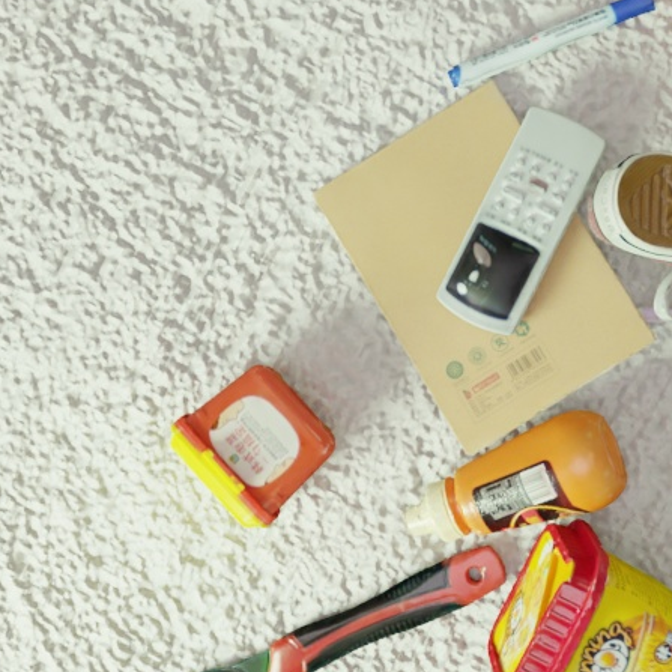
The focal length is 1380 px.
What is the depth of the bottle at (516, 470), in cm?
90.9
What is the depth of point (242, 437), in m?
0.866
